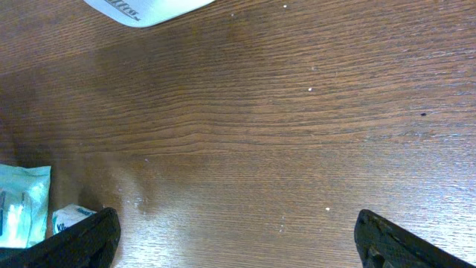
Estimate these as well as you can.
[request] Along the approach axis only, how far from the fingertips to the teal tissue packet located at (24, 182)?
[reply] Approx. 14.3 cm
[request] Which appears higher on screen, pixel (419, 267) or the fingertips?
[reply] The fingertips
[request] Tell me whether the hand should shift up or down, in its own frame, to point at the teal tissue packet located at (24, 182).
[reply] Down
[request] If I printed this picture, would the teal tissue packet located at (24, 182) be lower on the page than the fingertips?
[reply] No
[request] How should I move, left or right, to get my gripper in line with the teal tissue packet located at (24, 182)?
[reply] Left
